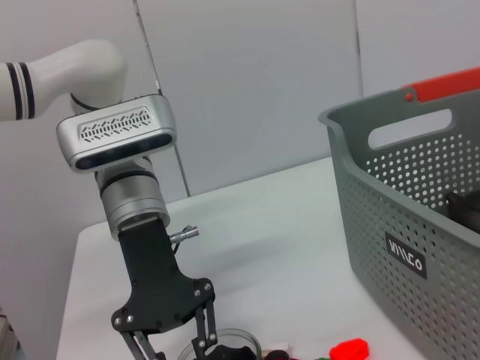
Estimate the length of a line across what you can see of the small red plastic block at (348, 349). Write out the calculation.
True size ≈ 3.3 cm
Edge pixels: (331, 349), (367, 349)
Size in pixels = 367 − 331 = 36 px
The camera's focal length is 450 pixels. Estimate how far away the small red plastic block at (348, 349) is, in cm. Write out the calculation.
Distance from the camera = focal length × true size / size in pixels = 450 × 3.3 / 36 = 41.2 cm
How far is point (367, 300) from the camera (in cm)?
50.8
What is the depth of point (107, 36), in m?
0.785
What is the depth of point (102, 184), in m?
0.471
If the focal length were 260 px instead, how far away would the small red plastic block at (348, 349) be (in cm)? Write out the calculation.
Distance from the camera = focal length × true size / size in pixels = 260 × 3.3 / 36 = 23.8 cm
